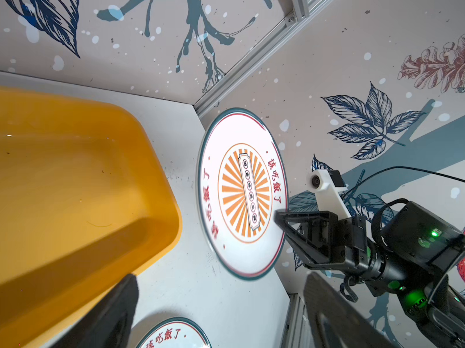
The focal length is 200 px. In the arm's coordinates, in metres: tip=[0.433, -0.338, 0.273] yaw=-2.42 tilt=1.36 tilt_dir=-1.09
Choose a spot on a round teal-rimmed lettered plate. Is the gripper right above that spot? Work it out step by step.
Round teal-rimmed lettered plate: at (178, 332)
Where the gripper would land: (48, 339)
Gap right in the image ≈ 0.173 m
Gap up in the image ≈ 0.018 m
Image right, in the arm's axes = (cos(yaw), sin(yaw)) = (cos(-2.42), sin(-2.42)) = (-0.751, -0.661)
Image up, in the arm's axes = (-sin(yaw), cos(yaw)) = (0.661, -0.751)
Move = gap right · image right + gap up · image up = 0.173 · (-0.751, -0.661) + 0.018 · (0.661, -0.751) = (-0.118, -0.128) m
Target = tip + move = (0.433, -0.338) + (-0.118, -0.128) = (0.315, -0.466) m
Distance to move = √((-0.118)² + (-0.128)²) = 0.174 m
Lined up (within 0.02 m)? 0.174 ≥ 0.02, so no
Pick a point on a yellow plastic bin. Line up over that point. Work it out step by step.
Yellow plastic bin: at (61, 214)
Where the gripper would land: (48, 339)
Gap right in the image ≈ -0.050 m (measured in the arm's xy plane; from this camera angle, the point appears right of the landing spot)
Gap up in the image ≈ 0.120 m
Image right, in the arm's axes = (cos(yaw), sin(yaw)) = (cos(-2.42), sin(-2.42)) = (-0.751, -0.661)
Image up, in the arm's axes = (-sin(yaw), cos(yaw)) = (0.661, -0.751)
Move = gap right · image right + gap up · image up = -0.050 · (-0.751, -0.661) + 0.120 · (0.661, -0.751) = (0.117, -0.057) m
Target = tip + move = (0.433, -0.338) + (0.117, -0.057) = (0.550, -0.395) m
Distance to move = √(0.117² + (-0.057)²) = 0.130 m
Lined up already (within 0.02 m)? 0.130 ≥ 0.02, so no
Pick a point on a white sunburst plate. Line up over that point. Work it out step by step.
White sunburst plate: at (241, 187)
Where the gripper would land: (48, 339)
Gap right in the image ≈ 0.069 m
Gap up in the image ≈ 0.114 m
Image right, in the arm's axes = (cos(yaw), sin(yaw)) = (cos(-2.42), sin(-2.42)) = (-0.751, -0.661)
Image up, in the arm's axes = (-sin(yaw), cos(yaw)) = (0.661, -0.751)
Move = gap right · image right + gap up · image up = 0.069 · (-0.751, -0.661) + 0.114 · (0.661, -0.751) = (0.024, -0.131) m
Target = tip + move = (0.433, -0.338) + (0.024, -0.131) = (0.457, -0.469) m
Distance to move = √(0.024² + (-0.131)²) = 0.133 m
Lined up already (within 0.02 m)? 0.133 ≥ 0.02, so no
